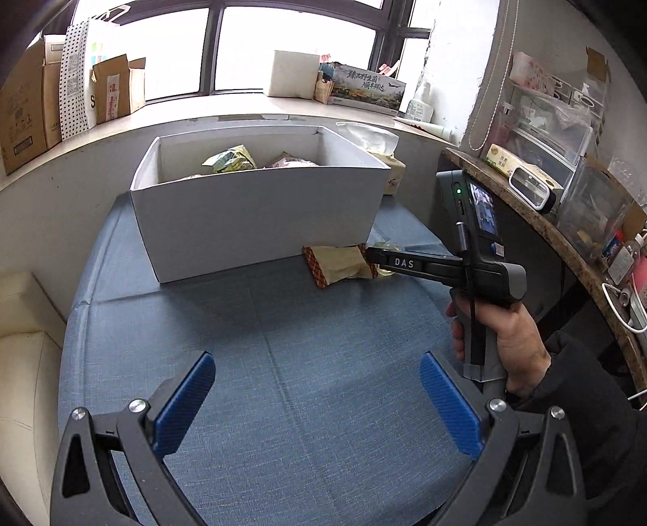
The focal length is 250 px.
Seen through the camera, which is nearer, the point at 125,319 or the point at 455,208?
the point at 455,208

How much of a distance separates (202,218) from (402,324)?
0.240 meters

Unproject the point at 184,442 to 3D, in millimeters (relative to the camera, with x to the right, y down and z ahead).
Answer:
(-108, 129, 146)

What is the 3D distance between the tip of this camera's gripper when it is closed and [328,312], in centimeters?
13.3

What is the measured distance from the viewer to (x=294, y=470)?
5.90 inches

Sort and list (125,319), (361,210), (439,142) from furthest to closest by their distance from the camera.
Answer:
1. (439,142)
2. (361,210)
3. (125,319)

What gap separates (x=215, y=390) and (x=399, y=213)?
422 millimetres

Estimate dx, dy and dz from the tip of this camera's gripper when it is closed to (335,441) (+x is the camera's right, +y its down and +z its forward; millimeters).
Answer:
(14, 96, 41)

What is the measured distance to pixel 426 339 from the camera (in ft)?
0.844

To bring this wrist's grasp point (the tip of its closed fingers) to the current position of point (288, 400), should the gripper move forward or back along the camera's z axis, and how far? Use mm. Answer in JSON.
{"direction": "forward", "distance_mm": 60}

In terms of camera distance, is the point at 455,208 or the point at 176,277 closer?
the point at 455,208

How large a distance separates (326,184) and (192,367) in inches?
8.76

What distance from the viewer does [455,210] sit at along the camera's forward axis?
7.23 inches

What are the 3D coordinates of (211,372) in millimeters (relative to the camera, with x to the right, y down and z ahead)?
(-51, 43, 104)

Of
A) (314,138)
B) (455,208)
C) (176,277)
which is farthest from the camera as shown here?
(314,138)

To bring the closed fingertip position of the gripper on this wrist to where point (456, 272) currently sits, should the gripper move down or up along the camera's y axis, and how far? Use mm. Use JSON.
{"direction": "up", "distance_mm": 41}

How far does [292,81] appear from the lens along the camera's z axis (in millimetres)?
630

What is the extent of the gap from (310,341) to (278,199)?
14.6 cm

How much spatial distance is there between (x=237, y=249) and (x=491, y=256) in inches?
9.97

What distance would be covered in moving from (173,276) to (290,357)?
0.530ft

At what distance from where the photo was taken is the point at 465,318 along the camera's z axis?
19.9 cm

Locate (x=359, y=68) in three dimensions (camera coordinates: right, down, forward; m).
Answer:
(0.135, -0.705, 0.596)

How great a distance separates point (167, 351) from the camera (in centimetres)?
19.6

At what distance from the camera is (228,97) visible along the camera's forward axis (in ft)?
2.026

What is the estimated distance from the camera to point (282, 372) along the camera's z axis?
8.20 inches

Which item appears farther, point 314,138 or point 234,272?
point 314,138

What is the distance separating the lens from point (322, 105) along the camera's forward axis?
600mm
